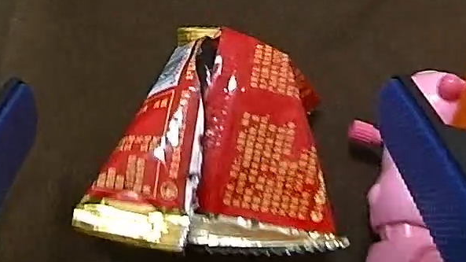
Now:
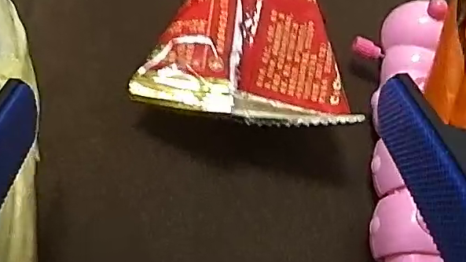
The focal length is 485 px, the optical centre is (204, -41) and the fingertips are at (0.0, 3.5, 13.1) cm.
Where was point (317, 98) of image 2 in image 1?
[296, 214]
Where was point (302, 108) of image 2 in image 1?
[277, 226]
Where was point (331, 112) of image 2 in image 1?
[312, 231]
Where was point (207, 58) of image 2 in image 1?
[160, 183]
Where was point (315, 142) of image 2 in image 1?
out of view
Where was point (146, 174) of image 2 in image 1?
out of view
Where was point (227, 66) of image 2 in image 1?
[182, 194]
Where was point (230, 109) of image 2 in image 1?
[185, 243]
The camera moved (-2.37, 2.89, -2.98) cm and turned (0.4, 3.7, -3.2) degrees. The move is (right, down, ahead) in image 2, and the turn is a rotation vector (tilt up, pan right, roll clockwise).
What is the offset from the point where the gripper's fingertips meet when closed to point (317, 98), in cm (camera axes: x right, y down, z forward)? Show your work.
Match in image 1: (296, 214)
Lens distortion: too large to triangulate
Depth ≈ 15.2 cm
Right of the camera ≈ 3.7 cm
Down from the camera ≈ 4.6 cm
From the fingertips = (right, down, depth) - fingertips = (3.7, 4.6, 15.2) - (0.0, 3.5, 13.1) = (3.7, 1.1, 2.1) cm
Between the fingers? no
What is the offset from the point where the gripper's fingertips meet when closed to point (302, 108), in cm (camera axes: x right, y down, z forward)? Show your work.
Match in image 1: (277, 226)
Lens distortion: too large to triangulate
Depth ≈ 14.8 cm
Right of the camera ≈ 3.1 cm
Down from the camera ≈ 4.8 cm
From the fingertips = (right, down, depth) - fingertips = (3.1, 4.8, 14.8) - (0.0, 3.5, 13.1) = (3.1, 1.3, 1.7) cm
Between the fingers? maybe
